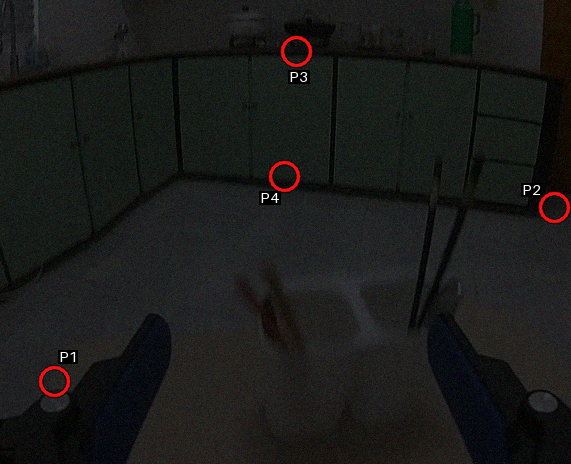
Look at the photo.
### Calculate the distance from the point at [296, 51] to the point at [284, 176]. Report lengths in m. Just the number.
0.70

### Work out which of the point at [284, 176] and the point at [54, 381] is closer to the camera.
point at [54, 381]

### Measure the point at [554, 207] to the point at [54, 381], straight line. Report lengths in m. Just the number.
2.56

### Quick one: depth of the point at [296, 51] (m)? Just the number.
1.98

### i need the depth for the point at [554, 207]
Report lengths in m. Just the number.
2.09

